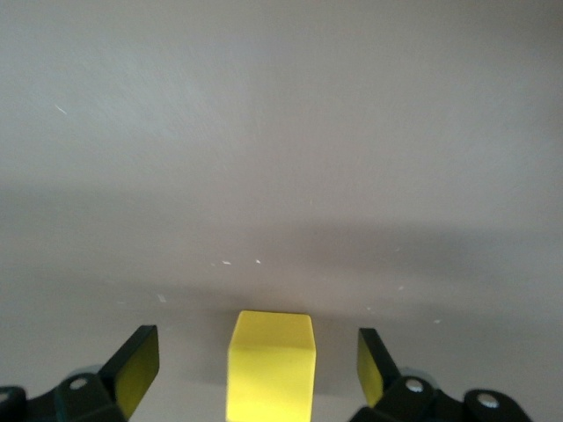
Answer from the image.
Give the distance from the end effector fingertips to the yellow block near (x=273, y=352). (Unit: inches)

Around 1.4 inches.

